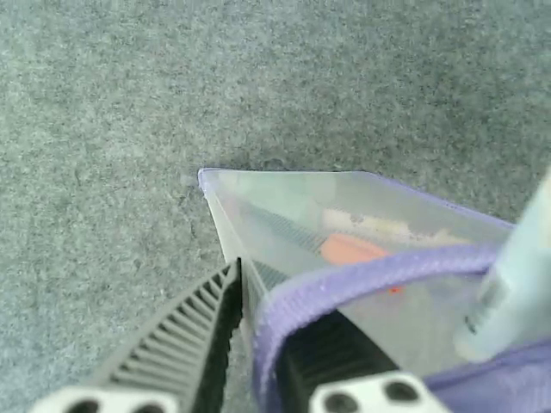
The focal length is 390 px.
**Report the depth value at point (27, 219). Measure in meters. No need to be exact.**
Roughly 0.27 meters from the viewpoint.

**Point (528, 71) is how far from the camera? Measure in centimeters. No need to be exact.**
About 33 centimeters from the camera.

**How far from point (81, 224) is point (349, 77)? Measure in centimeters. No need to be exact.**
My estimate is 23 centimeters.

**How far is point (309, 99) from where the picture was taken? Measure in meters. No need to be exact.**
Point (309, 99) sits about 0.30 meters away.

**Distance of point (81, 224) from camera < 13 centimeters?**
No.

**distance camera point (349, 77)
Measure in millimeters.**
That's 309 millimeters.

